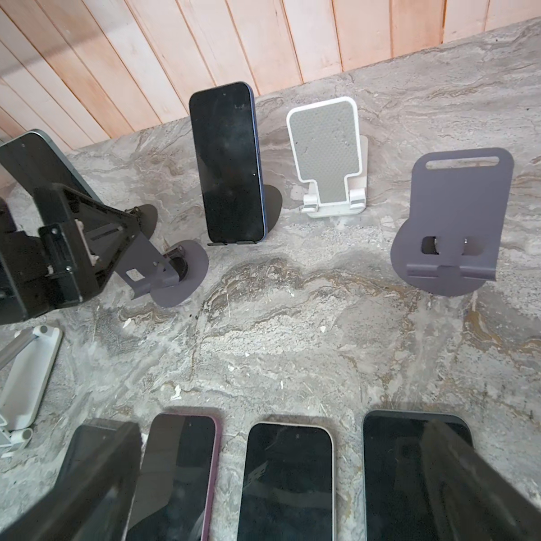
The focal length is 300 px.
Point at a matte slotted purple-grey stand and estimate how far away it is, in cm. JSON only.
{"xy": [458, 220], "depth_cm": 21.1}
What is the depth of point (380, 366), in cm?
24.5
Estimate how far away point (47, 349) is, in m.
0.375
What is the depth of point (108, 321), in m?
0.374
